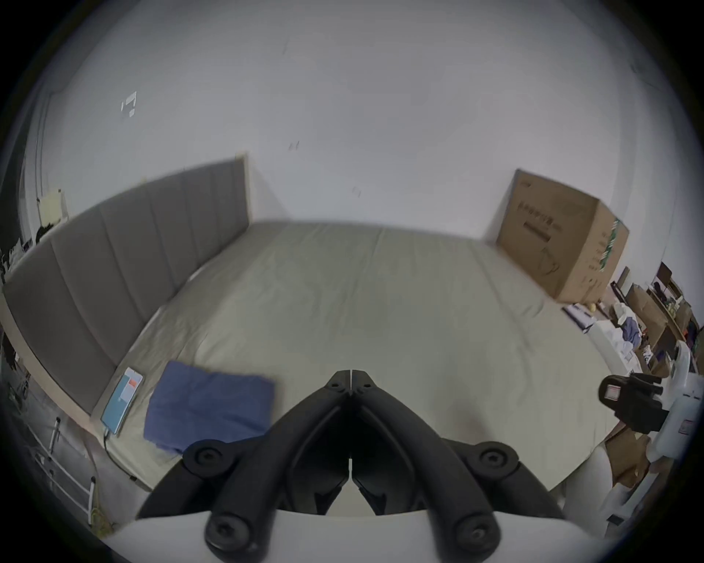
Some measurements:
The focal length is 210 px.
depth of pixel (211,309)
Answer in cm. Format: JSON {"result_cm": 47.5}
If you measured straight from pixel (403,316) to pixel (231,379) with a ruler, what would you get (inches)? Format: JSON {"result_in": 16.6}
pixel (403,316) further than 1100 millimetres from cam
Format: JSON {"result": false}
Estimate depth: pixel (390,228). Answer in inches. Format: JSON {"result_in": 42.0}
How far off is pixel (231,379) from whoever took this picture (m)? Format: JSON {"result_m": 0.330}
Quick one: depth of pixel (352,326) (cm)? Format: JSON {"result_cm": 48.1}
